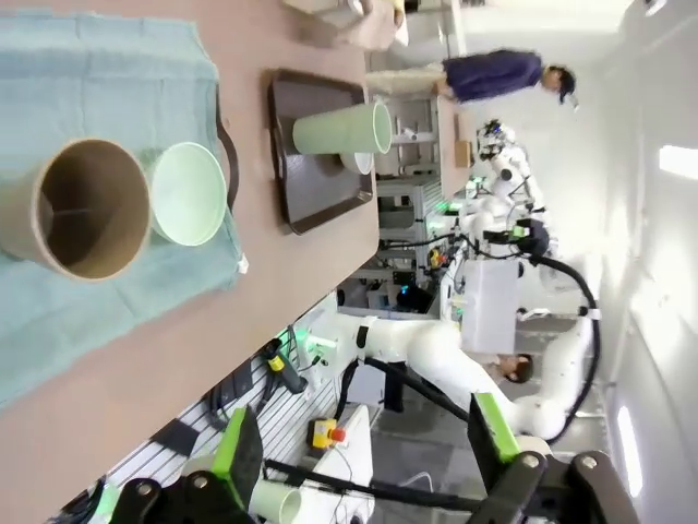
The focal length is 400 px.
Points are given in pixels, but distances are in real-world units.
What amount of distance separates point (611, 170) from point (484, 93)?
2.73 meters

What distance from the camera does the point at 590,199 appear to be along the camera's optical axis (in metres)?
4.12

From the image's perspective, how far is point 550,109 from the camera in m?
4.00

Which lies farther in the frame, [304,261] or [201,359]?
[304,261]

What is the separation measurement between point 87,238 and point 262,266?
1.228ft

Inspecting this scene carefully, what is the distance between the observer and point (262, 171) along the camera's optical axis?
2.008 feet

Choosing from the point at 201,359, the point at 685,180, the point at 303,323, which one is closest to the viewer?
the point at 201,359

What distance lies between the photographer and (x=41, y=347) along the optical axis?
27.9 cm

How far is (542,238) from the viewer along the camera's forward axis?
0.92 meters

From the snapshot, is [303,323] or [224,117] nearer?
[224,117]

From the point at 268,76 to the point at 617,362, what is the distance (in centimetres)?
441.6

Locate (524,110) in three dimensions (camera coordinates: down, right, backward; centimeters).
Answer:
(-189.6, 212.2, -418.3)

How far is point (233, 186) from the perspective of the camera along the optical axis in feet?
1.66

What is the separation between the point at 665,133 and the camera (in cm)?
254.7

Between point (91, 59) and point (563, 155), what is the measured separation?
16.137ft

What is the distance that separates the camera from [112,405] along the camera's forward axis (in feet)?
1.22

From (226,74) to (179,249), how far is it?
266 mm

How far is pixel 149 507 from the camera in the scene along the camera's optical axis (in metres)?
0.07

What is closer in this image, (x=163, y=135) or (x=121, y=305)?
(x=121, y=305)

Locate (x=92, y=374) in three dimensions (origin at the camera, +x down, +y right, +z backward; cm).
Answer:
(11.3, -27.2, -34.8)

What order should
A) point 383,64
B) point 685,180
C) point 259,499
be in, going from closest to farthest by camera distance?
point 259,499
point 685,180
point 383,64

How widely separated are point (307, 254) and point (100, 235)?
0.51 metres

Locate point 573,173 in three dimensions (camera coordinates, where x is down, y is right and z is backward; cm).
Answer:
(-114.7, 271.5, -414.1)
